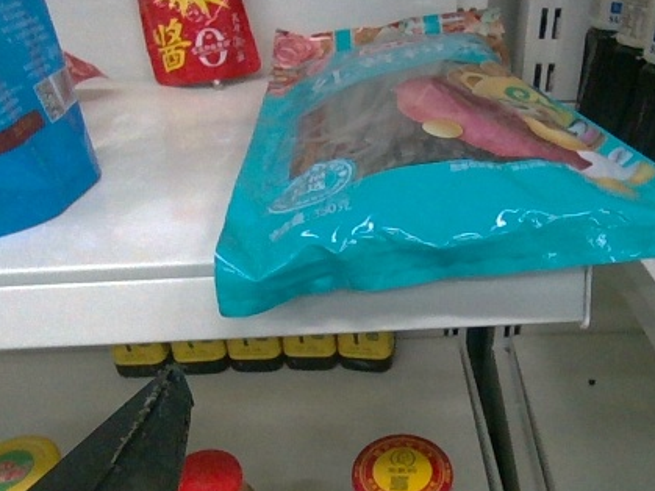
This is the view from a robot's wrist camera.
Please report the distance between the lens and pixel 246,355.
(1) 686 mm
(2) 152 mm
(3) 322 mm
1
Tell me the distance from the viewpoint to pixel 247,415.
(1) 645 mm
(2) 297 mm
1
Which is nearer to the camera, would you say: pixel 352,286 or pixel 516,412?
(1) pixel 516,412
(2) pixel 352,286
2
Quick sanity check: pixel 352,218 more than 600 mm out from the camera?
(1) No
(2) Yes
1
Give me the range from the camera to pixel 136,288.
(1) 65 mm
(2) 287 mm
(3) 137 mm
2
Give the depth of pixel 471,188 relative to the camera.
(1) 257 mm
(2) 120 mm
1
